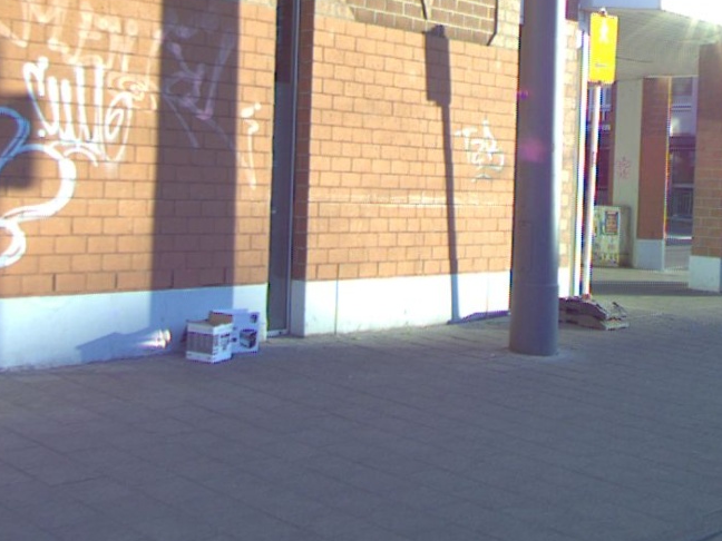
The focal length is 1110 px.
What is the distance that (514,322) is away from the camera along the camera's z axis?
9.49 m

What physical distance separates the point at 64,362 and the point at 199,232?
4.79ft

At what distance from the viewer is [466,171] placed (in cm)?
1060

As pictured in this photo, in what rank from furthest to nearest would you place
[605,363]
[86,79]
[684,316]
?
[684,316]
[605,363]
[86,79]

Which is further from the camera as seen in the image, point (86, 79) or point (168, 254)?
point (168, 254)

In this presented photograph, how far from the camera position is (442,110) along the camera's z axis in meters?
10.3

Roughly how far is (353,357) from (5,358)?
2578mm

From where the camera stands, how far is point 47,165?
7330 mm

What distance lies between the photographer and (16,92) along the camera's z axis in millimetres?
7116

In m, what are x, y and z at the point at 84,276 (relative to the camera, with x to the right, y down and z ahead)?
(-1.93, 0.04, 7.62)

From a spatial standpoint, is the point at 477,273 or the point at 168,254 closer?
the point at 168,254

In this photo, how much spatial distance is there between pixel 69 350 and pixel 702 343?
221 inches

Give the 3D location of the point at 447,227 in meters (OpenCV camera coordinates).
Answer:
(0.81, -0.39, 10.46)

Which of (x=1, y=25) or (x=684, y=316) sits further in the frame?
(x=684, y=316)

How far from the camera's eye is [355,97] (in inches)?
371

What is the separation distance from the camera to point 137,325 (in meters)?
8.01

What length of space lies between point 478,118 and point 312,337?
115 inches

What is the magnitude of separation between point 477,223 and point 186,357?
384 cm

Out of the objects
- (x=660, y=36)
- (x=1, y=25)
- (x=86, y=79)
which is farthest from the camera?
(x=660, y=36)

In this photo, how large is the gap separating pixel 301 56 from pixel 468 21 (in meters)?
2.09

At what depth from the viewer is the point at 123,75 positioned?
771cm

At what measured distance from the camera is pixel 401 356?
863 cm

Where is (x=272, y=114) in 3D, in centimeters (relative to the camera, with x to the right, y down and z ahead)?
(-71, -121, 879)
